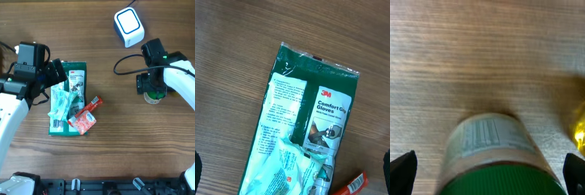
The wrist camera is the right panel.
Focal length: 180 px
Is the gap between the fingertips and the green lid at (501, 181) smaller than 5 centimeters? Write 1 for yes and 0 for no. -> 1
